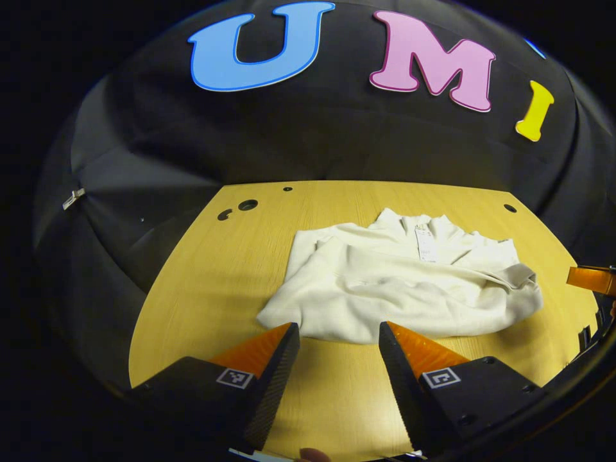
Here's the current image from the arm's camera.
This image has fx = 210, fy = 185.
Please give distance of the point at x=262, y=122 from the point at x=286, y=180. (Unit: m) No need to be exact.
approx 0.23 m
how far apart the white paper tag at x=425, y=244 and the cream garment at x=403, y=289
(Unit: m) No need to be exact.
Looks like 0.14 m.
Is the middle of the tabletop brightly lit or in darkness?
The middle of the tabletop is brightly lit.
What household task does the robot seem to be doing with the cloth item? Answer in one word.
Folding
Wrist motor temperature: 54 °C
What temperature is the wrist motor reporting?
The wrist motor is reporting 54 °C.
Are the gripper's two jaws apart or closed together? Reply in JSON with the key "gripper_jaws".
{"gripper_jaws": "apart"}
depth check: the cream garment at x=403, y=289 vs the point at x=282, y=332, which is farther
the cream garment at x=403, y=289
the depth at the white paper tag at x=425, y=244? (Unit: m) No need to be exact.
It's 0.34 m away.
